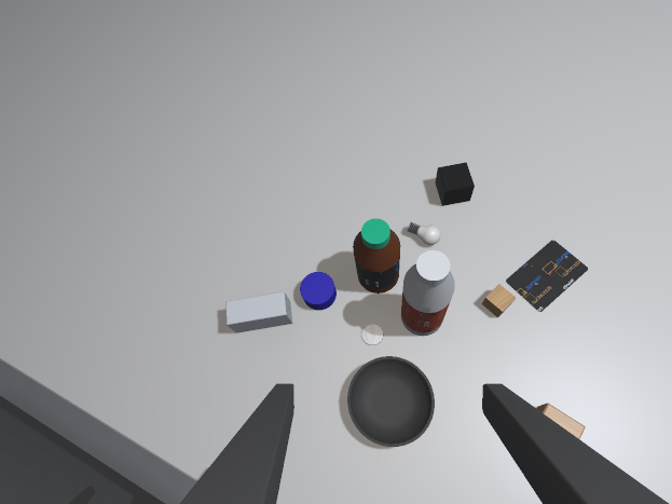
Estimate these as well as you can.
<question>Which one is farther, camera-wise: the bulb at [425, 233] or the bottle at [427, 294]?</question>
<answer>the bulb</answer>
<question>Camera-to-block at [259, 312] range?</question>
<answer>approx. 517 mm</answer>
<question>How far is the cylinder at [318, 290] from where the picture was taken?</question>
<answer>approx. 537 mm</answer>
<question>Could you work out the distance between the spot at pixel [64, 358] and the cube at [498, 300]?</question>
<answer>approx. 545 mm</answer>
<question>Does the cube at [498, 300] fall at a range of less than 200 mm from the camera? (yes/no)</question>
<answer>no</answer>
<question>is the spot at pixel [282, 250] further away than 1000 mm from cam
(yes/no)</question>
<answer>no</answer>
<question>What's the z-distance of the spot at pixel [177, 348] from the camera?</question>
<answer>approx. 551 mm</answer>
